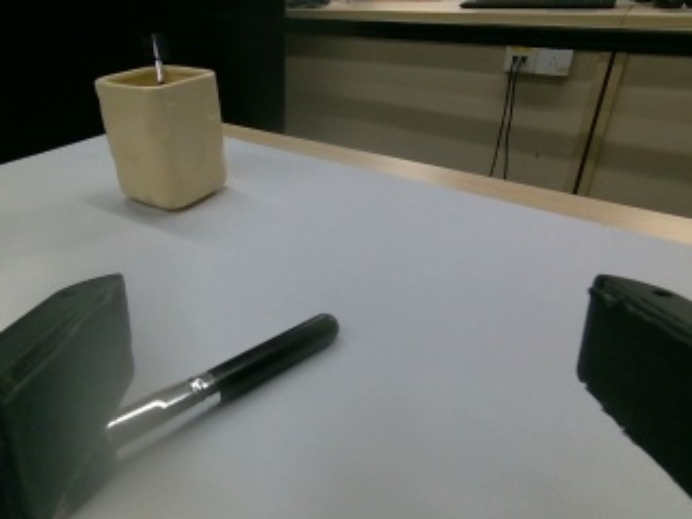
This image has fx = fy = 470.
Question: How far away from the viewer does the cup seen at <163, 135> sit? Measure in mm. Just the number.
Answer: 370

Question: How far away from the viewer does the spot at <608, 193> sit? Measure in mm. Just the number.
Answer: 1393

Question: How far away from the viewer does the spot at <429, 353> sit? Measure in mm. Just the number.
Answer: 261

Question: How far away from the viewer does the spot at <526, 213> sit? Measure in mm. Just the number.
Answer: 408

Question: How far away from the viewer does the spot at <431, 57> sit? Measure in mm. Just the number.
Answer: 1433

